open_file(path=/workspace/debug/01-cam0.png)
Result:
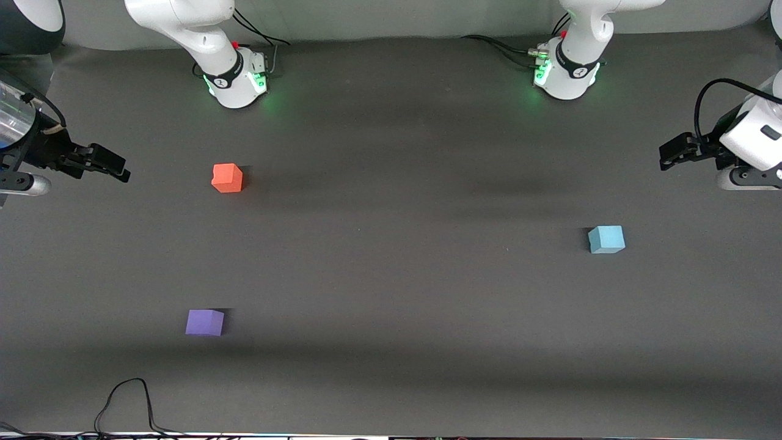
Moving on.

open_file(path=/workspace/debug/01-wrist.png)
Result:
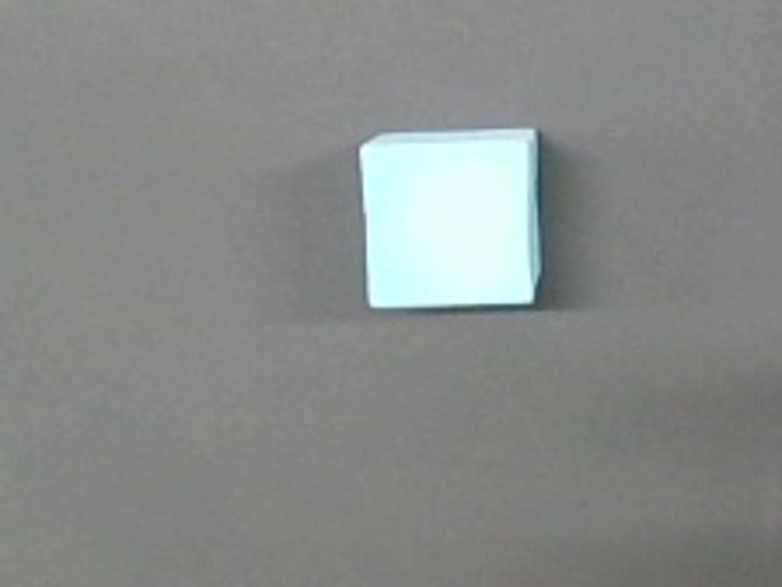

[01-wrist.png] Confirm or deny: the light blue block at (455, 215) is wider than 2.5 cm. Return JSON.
{"value": true}
